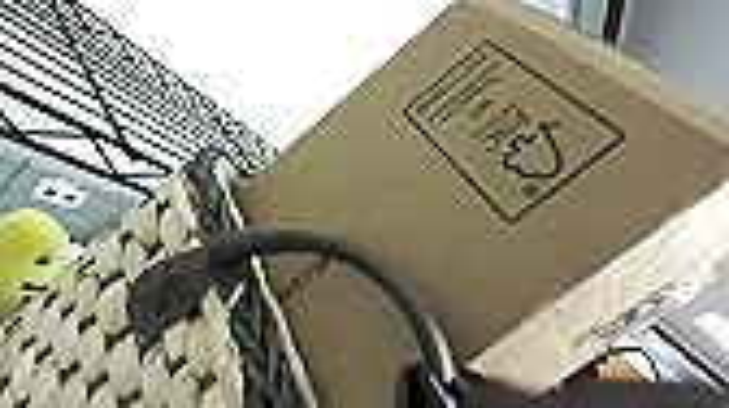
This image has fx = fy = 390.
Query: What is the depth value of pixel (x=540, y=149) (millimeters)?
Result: It's about 141 millimeters away.
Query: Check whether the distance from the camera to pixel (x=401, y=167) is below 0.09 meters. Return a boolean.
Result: false
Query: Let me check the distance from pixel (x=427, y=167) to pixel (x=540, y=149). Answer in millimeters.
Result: Just about 42 millimeters.
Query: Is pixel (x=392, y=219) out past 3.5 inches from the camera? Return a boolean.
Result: true
